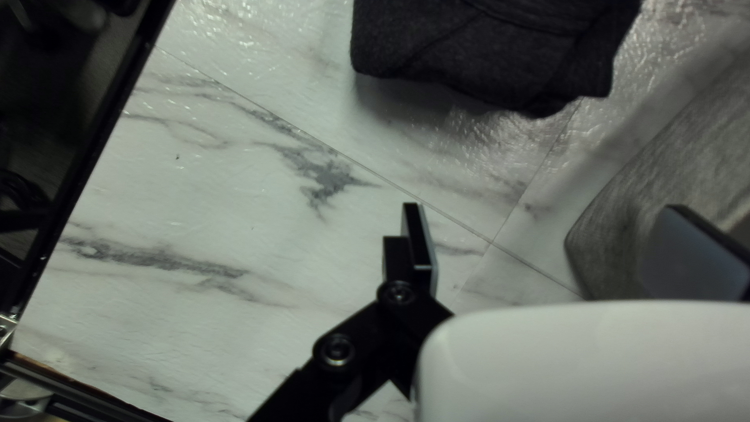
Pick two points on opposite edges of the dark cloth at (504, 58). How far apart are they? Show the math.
Physical size ≈ 16.5 cm
Endpoints: (351, 58), (613, 58)
Size in the image = 613 - 351 = 262 px
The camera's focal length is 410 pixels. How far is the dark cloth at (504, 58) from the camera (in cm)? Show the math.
Depth = focal length × physical size / size in the image = 410 × 16.5 / 262 = 25.8 cm
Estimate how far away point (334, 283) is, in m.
0.346
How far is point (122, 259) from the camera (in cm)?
32.4
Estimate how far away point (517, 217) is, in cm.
35.2
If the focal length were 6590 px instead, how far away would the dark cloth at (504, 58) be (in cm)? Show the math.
Depth = focal length × physical size / size in the image = 6590 × 16.5 / 262 = 415.0 cm
